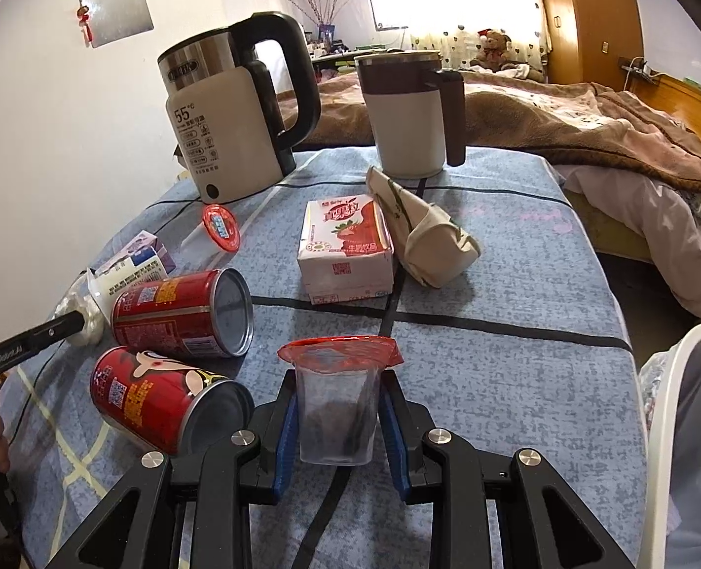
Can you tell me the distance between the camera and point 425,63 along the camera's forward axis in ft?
0.72

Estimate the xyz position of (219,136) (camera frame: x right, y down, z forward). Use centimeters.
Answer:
(-14.6, -17.2, 29.4)

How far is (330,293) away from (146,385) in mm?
113

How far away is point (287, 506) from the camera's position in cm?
10.2

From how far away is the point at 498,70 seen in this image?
178.5 centimetres

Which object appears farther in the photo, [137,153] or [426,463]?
[137,153]

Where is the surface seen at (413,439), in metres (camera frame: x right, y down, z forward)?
(0.018, 0.043, 0.075)

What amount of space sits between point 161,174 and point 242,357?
1520 mm

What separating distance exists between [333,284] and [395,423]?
0.10 meters

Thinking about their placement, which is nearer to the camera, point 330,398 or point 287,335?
point 330,398

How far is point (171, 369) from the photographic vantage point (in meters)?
0.11

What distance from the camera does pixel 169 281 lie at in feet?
0.51

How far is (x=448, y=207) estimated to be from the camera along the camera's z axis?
0.813 ft

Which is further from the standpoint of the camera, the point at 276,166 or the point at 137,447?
the point at 276,166

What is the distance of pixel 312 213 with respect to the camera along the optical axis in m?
0.20

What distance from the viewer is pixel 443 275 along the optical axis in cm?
16.9

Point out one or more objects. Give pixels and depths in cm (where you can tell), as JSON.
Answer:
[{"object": "clear plastic cup", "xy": [336, 407]}, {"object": "beige pouch", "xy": [424, 239], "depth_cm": 16.0}, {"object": "pink carton", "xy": [345, 249], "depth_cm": 17.0}]

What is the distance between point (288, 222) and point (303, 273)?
11.5cm
